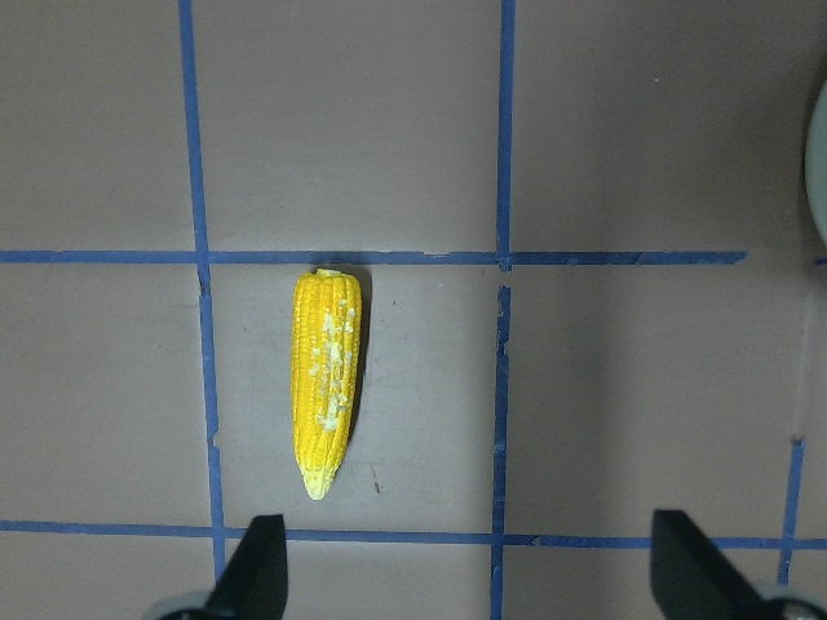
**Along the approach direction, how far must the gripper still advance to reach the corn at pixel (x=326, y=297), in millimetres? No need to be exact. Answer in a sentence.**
Along the tool axis, the corn at pixel (x=326, y=297) sits beyond the tool tip by 283 millimetres.

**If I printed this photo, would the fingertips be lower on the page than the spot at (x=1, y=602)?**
No.

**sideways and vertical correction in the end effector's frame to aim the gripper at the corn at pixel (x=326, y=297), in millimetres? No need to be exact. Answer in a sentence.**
The sideways and vertical offset from the gripper's axis to the corn at pixel (x=326, y=297) is 79 millimetres left and 38 millimetres up.

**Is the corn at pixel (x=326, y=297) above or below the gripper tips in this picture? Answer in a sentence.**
In the picture, the corn at pixel (x=326, y=297) is above the gripper tips.

